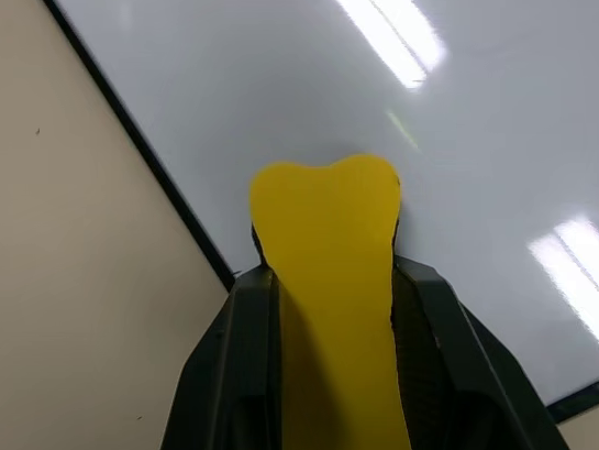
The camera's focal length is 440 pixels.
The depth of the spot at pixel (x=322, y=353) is 88 mm.
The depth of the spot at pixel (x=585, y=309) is 101 mm.
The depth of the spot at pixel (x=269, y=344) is 68 mm.
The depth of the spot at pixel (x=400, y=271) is 86 mm.
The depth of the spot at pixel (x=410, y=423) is 77 mm.
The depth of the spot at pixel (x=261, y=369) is 63 mm.
